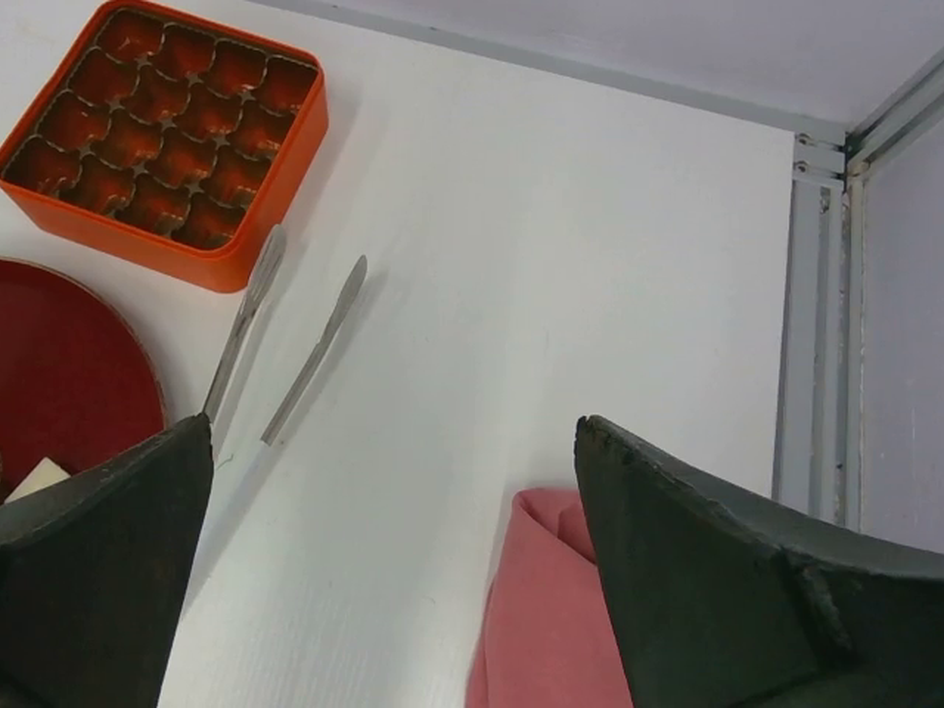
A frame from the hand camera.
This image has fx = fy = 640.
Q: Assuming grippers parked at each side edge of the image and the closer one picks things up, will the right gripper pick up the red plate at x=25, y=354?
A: no
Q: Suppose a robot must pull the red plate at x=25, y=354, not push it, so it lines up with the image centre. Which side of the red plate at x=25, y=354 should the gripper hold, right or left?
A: right
